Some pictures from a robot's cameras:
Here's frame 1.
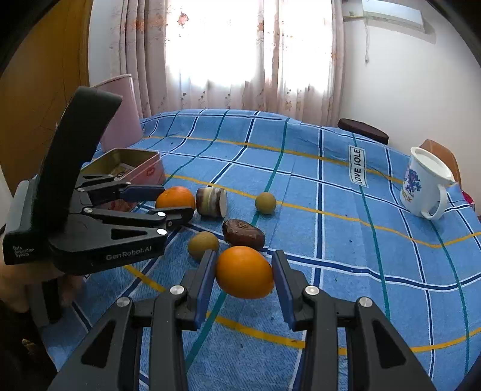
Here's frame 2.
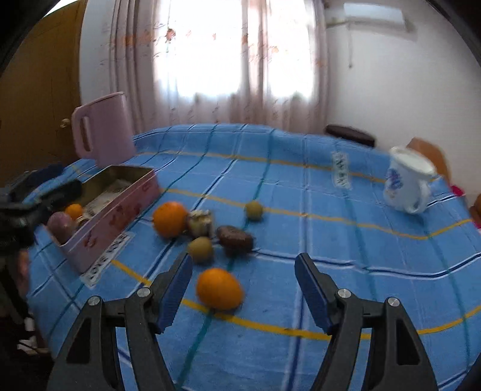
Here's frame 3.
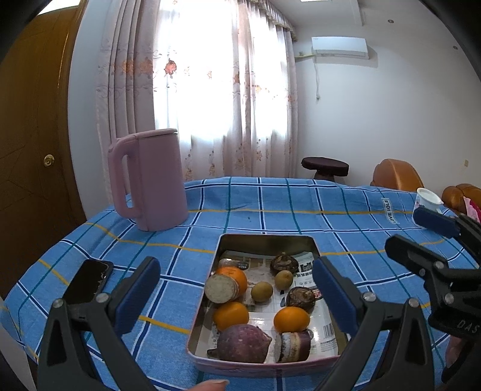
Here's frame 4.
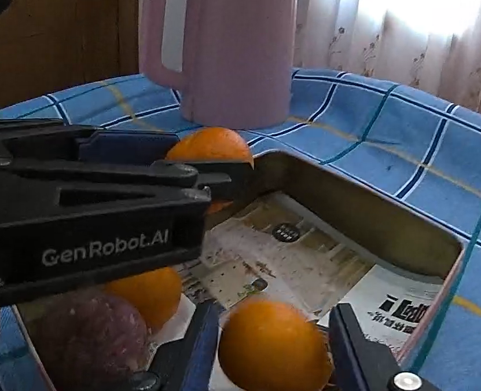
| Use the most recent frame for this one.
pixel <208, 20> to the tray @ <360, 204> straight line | 26.5cm |
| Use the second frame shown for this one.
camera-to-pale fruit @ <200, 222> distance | 19.7cm |
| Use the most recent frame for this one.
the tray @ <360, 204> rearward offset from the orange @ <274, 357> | 11.8cm |
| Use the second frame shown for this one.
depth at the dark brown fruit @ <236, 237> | 18.0cm |
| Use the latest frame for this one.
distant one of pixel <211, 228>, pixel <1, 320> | Pixel <211, 228> |
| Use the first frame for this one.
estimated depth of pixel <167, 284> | 14.4cm |
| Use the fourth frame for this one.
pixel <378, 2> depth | 95.6cm |
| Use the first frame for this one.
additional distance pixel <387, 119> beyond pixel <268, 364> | 140.9cm |
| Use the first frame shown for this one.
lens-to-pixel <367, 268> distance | 14.7cm |
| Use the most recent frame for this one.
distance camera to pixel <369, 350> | 8.2cm |
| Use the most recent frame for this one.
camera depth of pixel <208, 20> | 35.4cm |
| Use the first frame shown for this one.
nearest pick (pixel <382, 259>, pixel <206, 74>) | Pixel <382, 259> |
